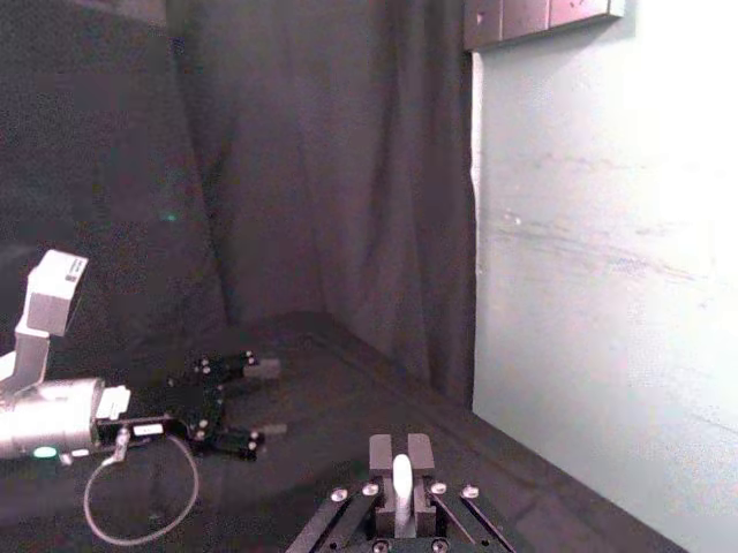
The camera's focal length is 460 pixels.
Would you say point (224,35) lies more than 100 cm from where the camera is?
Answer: No
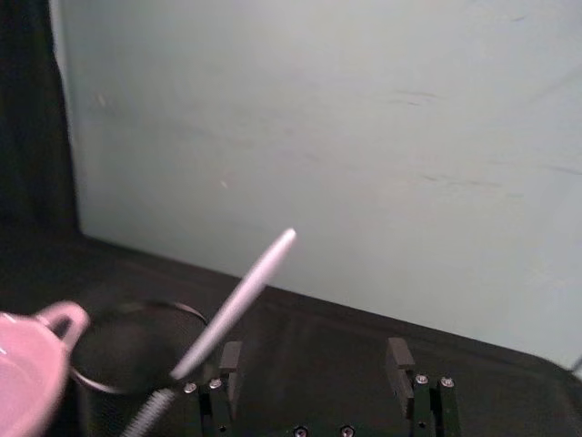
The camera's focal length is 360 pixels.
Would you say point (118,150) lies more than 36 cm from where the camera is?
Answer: Yes
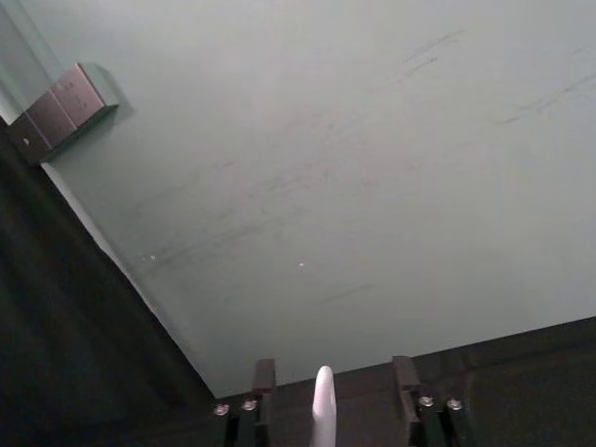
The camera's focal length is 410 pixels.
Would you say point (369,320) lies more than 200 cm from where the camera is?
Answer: No
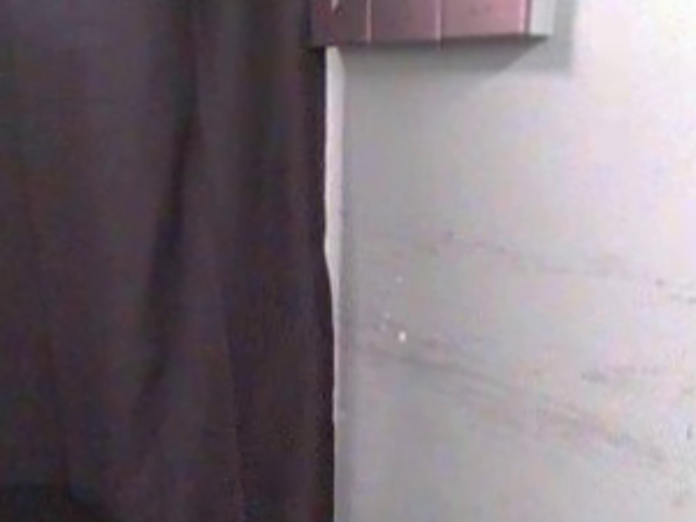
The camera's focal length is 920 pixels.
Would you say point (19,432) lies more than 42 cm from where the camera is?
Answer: Yes
